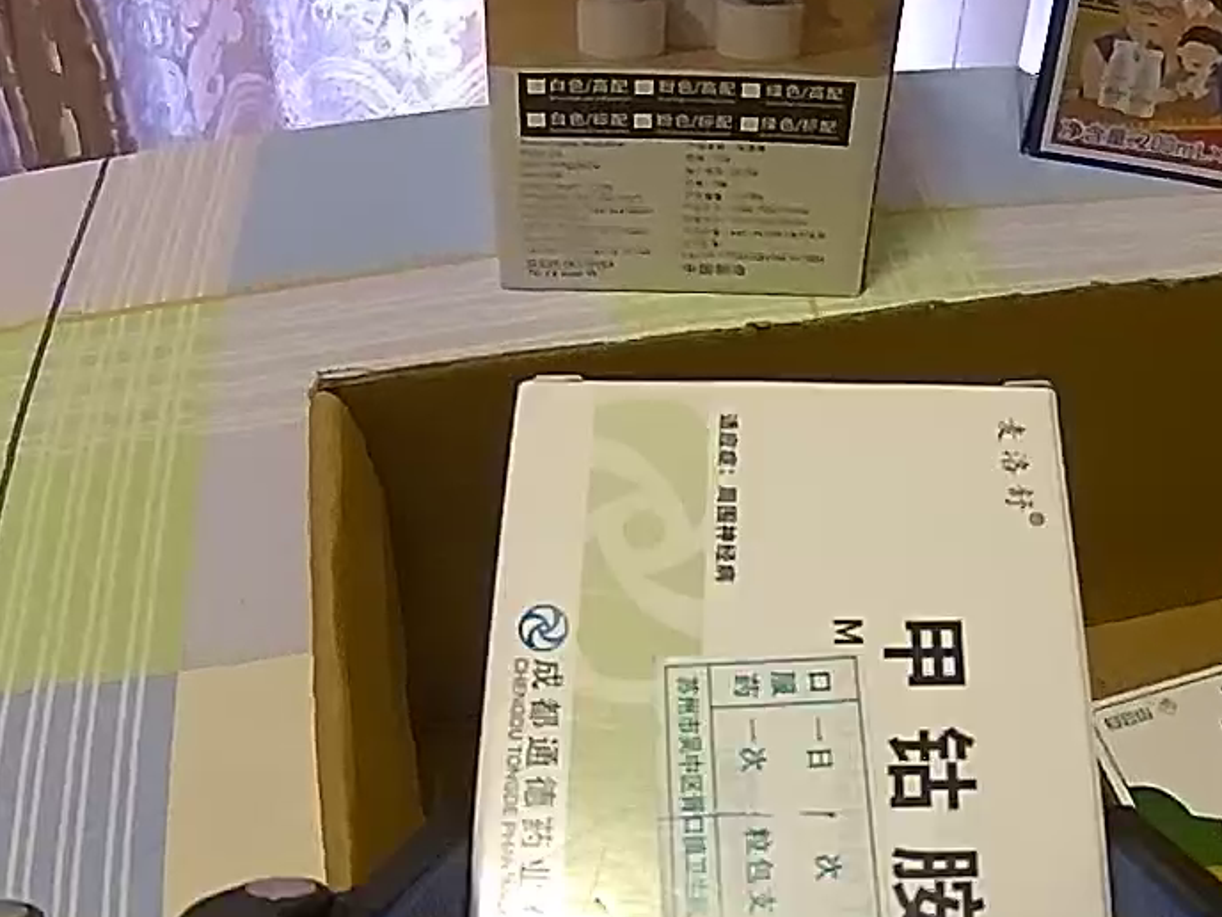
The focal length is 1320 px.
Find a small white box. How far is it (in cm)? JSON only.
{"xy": [785, 775], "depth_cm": 13.8}
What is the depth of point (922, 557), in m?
0.153
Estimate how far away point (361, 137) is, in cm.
52.6
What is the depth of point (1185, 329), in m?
0.295
